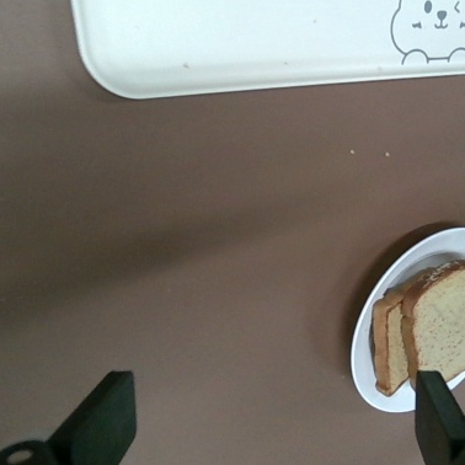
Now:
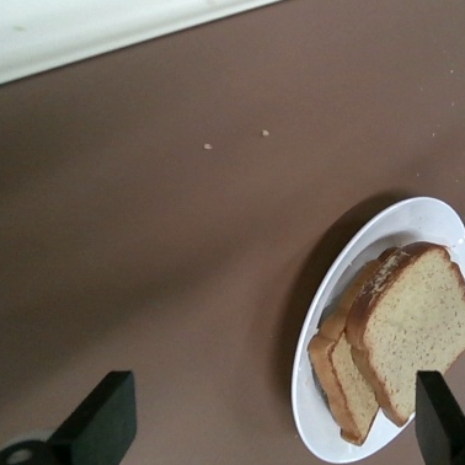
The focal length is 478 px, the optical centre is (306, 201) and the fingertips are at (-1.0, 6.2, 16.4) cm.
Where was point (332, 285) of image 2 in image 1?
[399, 270]
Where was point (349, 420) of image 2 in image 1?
[386, 371]
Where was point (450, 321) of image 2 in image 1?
out of view
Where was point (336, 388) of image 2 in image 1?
[384, 341]
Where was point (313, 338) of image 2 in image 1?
[378, 300]
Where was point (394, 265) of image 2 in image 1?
[447, 267]
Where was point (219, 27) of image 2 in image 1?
[381, 85]
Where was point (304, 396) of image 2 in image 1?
[360, 340]
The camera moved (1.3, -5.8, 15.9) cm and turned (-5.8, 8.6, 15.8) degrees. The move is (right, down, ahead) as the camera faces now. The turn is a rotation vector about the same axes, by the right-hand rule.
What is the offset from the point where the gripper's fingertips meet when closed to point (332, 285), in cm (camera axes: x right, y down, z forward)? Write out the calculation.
Match in image 1: (399, 270)
Lens distortion: small
Corrected for the turn = (399, 270) rotated by (5.8, -8.6, -15.8) degrees = (335, 203)
Disparity in y = 203 - 285 = -82 px
Pixels from centre = 203 - 201 = 2 px
Depth = (focal length * move down - pixels from centre * move ahead) / disparity = (478 * (-5.8) - 2 * 15.9) / (-82) = (-2772.4 - 31.8) / (-82) = -2804.2 / (-82) = 34.2 cm
Right of the camera = (x - centre x) * depth / focal length = (332 - 306) * 34.2 / 478 = 1.9 cm
Down from the camera = (y - centre y) * depth / focal length = (285 - 201) * 34.2 / 478 = 6.0 cm
From the fingertips = (right, down, depth) - fingertips = (1.9, 6.0, 34.2) - (-1.0, 6.2, 16.4) = (2.9, -0.2, 17.8) cm
If I closed now, would that point be between the fingertips? no
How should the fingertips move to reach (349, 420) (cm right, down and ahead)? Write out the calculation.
Match in image 1: (386, 371)
Lens distortion: small
Corrected for the turn = (386, 371) rotated by (5.8, -8.6, -15.8) degrees = (348, 299)
Disparity in y = 299 - 420 = -121 px
Pixels from centre = 299 - 201 = 98 px
Depth = (focal length * move down - pixels from centre * move ahead) / disparity = (478 * (-5.8) - 98 * 15.9) / (-121) = (-2772.4 - 1558.2) / (-121) = -4330.6 / (-121) = 35.8 cm
Right of the camera = (x - centre x) * depth / focal length = (349 - 306) * 35.8 / 478 = 3.2 cm
Down from the camera = (y - centre y) * depth / focal length = (420 - 201) * 35.8 / 478 = 16.4 cm
From the fingertips = (right, down, depth) - fingertips = (3.2, 16.4, 35.8) - (-1.0, 6.2, 16.4) = (4.2, 10.2, 19.4) cm
If I closed now, would that point be between the fingertips? no
